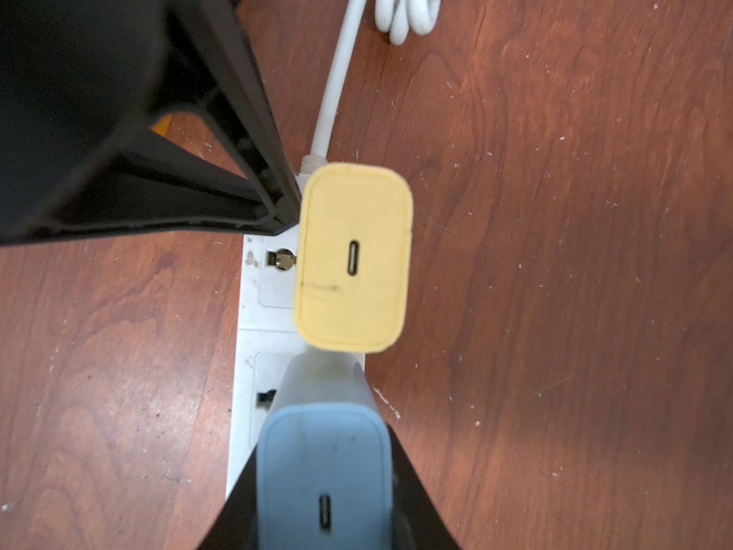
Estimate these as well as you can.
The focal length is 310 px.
Estimate how far from the lens point 22,358 is. Answer: 0.125 m.
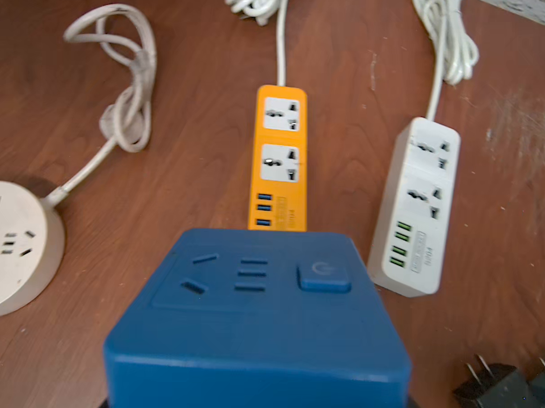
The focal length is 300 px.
Estimate how far from the lens the orange plastic power strip located at 281,154 is. Answer: 0.280 m.
